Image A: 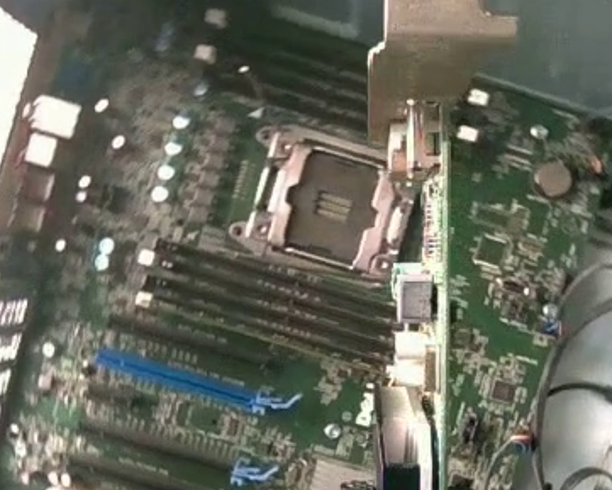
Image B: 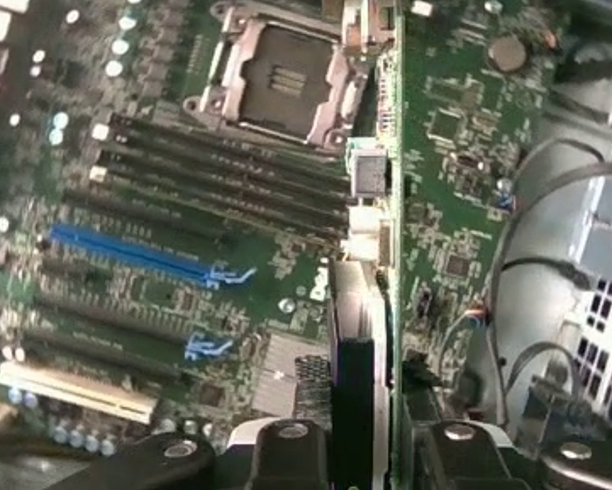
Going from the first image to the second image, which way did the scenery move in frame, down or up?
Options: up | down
up
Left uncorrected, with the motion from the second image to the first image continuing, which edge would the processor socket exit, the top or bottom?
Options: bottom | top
bottom
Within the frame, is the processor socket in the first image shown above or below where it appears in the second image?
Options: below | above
below
